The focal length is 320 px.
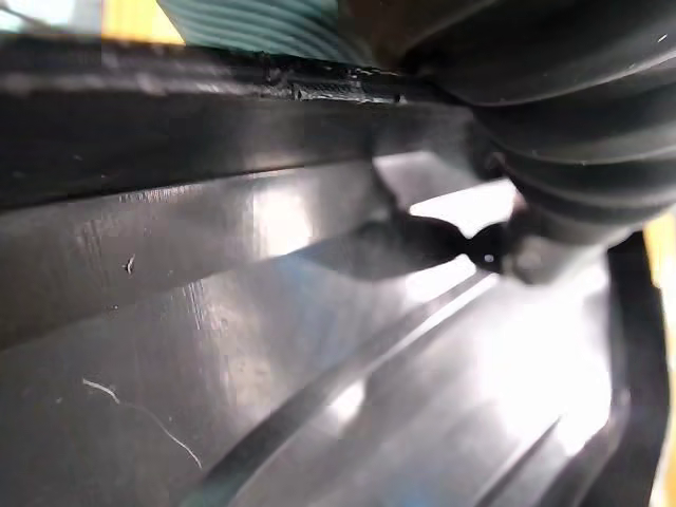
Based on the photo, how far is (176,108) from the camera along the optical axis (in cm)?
7.5

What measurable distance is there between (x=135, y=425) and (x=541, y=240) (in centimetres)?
15.6

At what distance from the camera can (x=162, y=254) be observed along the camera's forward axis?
9.9 cm

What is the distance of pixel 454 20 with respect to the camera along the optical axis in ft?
0.289

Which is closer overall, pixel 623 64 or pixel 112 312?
pixel 623 64

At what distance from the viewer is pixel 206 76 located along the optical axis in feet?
0.236

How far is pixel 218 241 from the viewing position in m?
0.110

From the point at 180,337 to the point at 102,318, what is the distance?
0.022 m

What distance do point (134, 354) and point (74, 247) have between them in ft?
0.115

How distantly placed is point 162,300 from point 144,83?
0.063 meters

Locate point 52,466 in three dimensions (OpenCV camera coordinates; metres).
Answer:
(-0.082, 0.056, 0.087)

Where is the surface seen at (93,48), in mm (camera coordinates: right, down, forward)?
(-48, -41, 61)

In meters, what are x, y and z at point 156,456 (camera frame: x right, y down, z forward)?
(-0.061, 0.063, 0.103)

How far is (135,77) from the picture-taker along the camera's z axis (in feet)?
0.213

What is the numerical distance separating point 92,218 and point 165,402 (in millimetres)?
61

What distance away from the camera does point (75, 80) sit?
2.35 inches

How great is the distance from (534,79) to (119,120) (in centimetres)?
10.2

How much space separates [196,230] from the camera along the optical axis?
0.343ft

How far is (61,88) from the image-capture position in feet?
0.194

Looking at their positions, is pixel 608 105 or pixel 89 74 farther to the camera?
pixel 608 105
